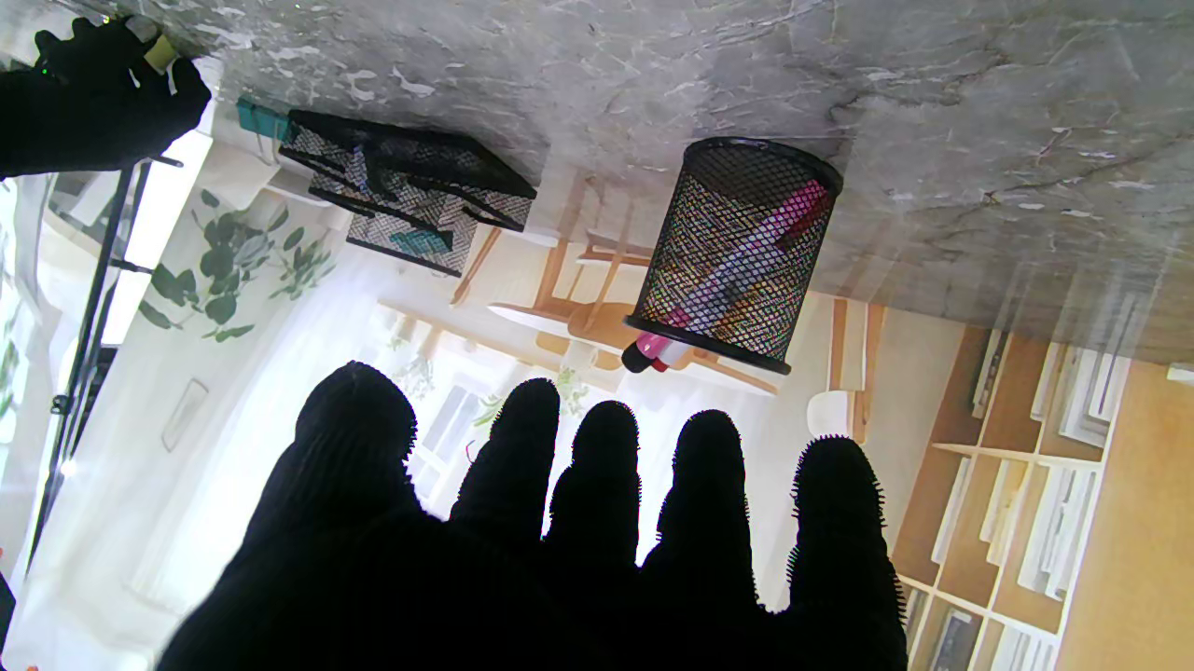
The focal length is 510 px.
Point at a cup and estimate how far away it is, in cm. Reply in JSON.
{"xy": [737, 252], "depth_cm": 25.0}
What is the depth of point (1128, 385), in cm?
38.4
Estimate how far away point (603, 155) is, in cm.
31.7
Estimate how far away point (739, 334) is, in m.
0.245
